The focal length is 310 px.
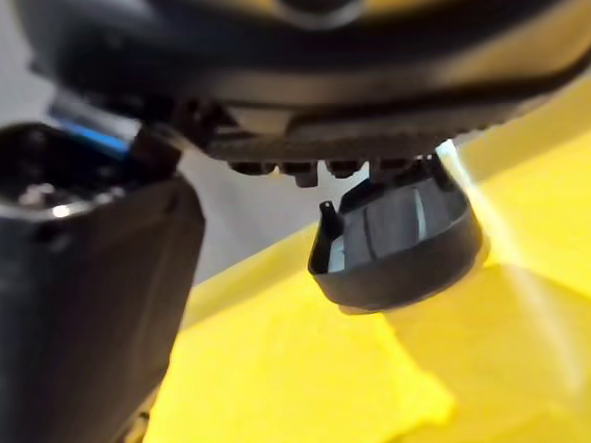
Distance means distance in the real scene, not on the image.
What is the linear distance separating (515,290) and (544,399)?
0.228 feet

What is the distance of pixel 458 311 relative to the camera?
0.616 ft

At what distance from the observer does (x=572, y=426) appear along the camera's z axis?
0.11 m

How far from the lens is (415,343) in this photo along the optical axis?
18.1 centimetres

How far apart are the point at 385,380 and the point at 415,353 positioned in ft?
0.07

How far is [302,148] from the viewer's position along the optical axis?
0.07m

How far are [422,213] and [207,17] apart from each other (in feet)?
0.85

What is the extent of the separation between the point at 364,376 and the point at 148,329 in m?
0.15

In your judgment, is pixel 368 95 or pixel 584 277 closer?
pixel 368 95

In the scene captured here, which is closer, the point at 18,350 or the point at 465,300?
the point at 18,350

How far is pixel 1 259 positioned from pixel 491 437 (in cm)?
16.1

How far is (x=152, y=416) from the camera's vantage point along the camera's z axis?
0.815 ft

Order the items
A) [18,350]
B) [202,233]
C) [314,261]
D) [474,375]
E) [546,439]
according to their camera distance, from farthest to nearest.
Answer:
[314,261] > [474,375] > [546,439] > [202,233] > [18,350]

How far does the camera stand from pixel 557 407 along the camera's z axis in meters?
0.12

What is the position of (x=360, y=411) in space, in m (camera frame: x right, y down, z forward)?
(0.033, 0.096, 0.160)

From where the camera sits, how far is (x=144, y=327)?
5.9cm

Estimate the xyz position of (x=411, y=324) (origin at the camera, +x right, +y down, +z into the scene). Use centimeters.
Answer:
(7.2, 6.4, 19.6)

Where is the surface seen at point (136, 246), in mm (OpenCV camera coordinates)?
(-27, 4, 53)

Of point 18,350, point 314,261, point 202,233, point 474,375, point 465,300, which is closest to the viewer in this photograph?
point 18,350

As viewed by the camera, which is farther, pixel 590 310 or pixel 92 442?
pixel 590 310

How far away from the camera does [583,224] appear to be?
20.2 cm

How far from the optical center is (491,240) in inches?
9.14

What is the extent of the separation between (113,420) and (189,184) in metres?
0.05
